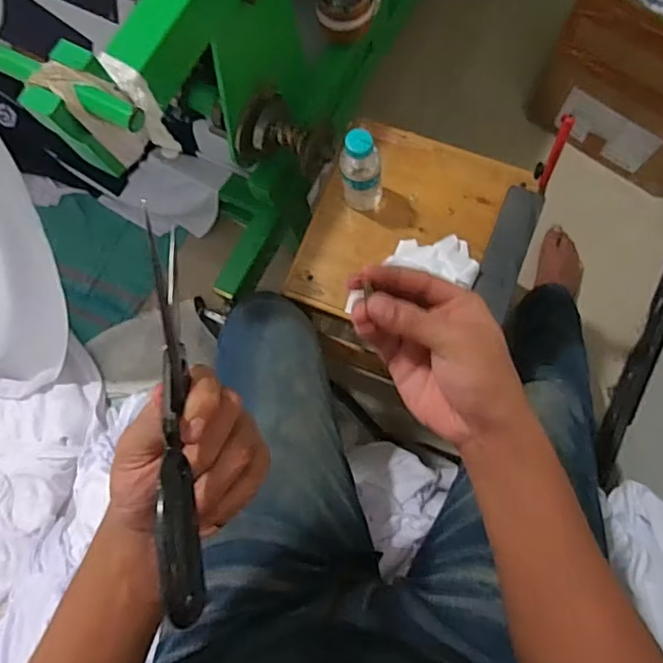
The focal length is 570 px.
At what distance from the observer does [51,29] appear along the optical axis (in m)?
0.797

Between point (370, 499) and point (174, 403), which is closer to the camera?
point (174, 403)

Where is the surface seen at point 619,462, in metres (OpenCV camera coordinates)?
(0.559, 0.249, 1.099)

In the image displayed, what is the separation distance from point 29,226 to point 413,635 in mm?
665

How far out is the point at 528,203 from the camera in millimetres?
698

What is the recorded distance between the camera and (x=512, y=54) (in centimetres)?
168.4

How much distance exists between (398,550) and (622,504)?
32.4 centimetres

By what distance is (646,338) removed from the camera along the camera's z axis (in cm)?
116.7

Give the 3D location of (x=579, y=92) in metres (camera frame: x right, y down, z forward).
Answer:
(0.525, -0.506, 1.139)

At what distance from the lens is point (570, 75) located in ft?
3.676

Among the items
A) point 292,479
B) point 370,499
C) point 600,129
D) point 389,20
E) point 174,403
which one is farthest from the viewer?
point 600,129

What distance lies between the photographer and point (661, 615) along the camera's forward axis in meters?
0.658

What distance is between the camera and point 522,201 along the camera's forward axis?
0.697 m

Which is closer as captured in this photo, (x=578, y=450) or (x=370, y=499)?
(x=578, y=450)

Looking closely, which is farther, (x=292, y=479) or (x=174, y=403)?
(x=292, y=479)

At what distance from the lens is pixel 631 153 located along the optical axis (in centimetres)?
116.9

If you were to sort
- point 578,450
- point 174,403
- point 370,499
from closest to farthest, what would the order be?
point 174,403 → point 578,450 → point 370,499

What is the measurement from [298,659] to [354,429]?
662 millimetres

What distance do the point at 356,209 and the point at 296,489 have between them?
1.211ft

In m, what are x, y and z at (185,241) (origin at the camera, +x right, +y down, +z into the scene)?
(-0.330, -0.210, 1.288)

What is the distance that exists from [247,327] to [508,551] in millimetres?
394

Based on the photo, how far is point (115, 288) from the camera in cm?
125.0

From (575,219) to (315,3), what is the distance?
0.814 meters
